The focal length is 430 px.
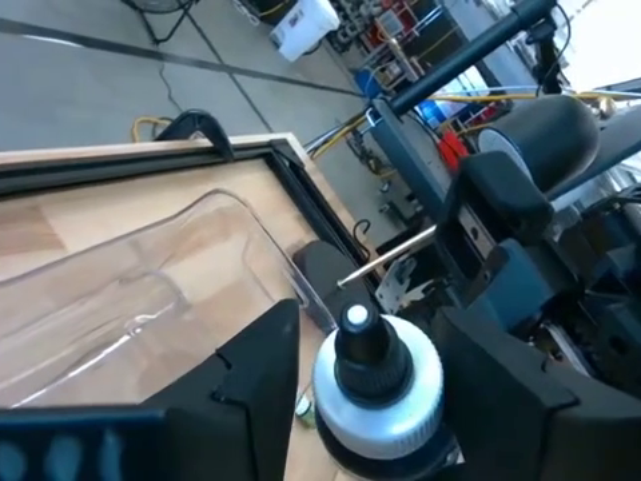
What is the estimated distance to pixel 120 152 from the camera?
1.346ft

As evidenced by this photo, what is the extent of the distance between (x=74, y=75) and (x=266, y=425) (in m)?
2.03

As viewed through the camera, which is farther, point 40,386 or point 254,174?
point 254,174

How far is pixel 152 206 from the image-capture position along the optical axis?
16.86 inches

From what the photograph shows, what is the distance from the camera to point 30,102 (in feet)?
4.88

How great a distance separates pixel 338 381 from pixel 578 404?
4.6cm

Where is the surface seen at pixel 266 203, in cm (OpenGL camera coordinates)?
(-7.5, 5.1, -60.7)

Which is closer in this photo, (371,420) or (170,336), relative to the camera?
(371,420)

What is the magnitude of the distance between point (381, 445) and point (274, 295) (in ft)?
1.40

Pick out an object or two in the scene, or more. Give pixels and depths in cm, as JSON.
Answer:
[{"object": "small dark cap", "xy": [359, 333], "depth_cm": 8.0}]

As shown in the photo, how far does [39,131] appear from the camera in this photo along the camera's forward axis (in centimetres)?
145.6

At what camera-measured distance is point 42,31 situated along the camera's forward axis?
171.7 centimetres

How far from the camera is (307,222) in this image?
678 millimetres

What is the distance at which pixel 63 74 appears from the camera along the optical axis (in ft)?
5.52

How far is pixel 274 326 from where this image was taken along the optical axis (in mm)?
88

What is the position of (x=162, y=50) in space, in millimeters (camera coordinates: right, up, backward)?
(-834, 1005, -2299)

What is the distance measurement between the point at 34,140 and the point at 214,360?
65.44 inches

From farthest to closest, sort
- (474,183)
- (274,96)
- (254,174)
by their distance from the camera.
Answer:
(274,96), (254,174), (474,183)
